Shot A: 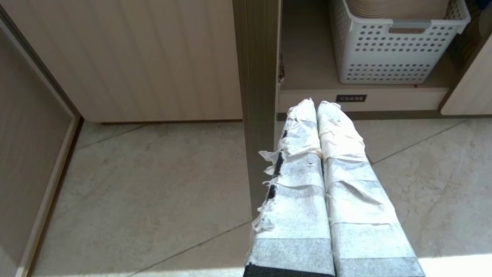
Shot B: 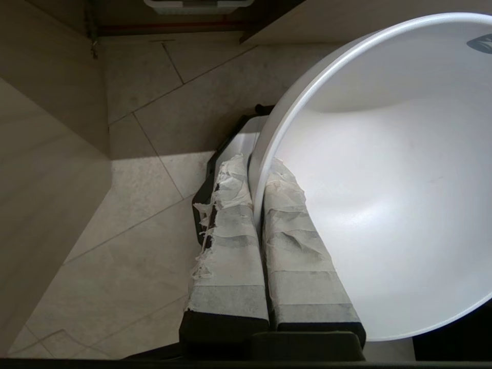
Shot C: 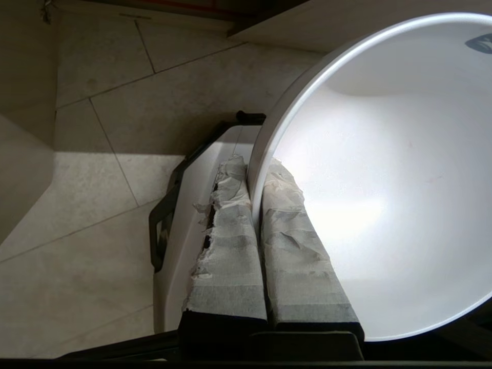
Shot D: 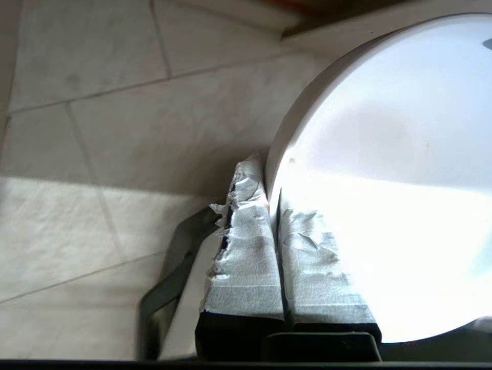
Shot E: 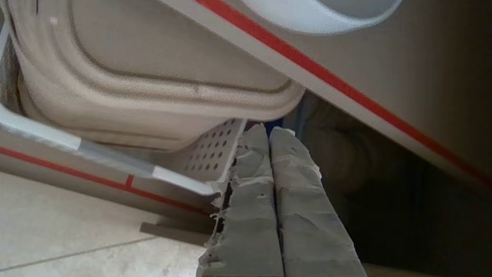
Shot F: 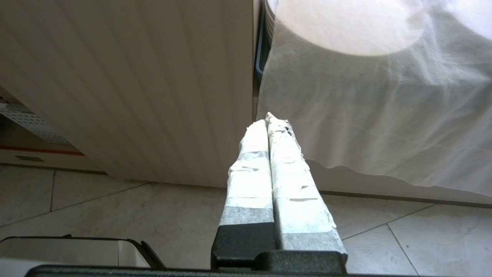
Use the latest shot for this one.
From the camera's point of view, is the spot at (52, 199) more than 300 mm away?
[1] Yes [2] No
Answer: [1]
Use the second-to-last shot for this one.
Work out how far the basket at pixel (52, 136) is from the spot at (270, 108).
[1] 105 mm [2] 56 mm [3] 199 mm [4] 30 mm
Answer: [3]
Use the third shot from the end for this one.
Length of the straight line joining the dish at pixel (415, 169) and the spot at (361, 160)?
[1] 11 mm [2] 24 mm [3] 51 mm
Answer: [2]
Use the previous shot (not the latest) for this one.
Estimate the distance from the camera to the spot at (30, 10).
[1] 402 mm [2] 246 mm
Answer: [2]
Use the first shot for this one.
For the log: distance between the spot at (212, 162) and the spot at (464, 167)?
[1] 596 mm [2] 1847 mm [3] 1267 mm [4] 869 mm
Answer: [1]
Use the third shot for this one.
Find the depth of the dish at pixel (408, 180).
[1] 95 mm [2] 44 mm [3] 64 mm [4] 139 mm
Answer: [4]
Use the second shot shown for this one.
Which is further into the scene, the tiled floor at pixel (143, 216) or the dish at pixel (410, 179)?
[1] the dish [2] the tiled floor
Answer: [2]
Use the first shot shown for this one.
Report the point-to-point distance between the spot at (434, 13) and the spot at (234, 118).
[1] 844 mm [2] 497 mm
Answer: [2]
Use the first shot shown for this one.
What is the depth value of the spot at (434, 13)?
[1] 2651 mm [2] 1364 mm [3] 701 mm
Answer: [3]
